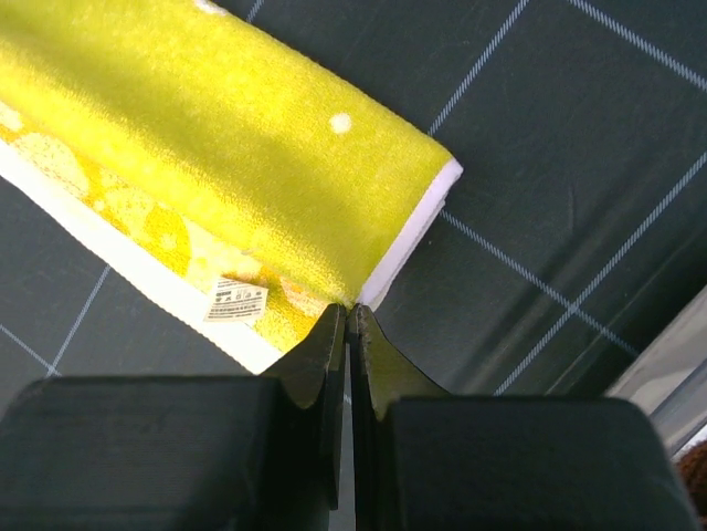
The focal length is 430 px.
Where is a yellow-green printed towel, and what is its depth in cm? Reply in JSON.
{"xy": [202, 155], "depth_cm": 19.2}
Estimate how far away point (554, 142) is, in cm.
19.7
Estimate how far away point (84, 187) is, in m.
0.240
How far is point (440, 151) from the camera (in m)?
0.190
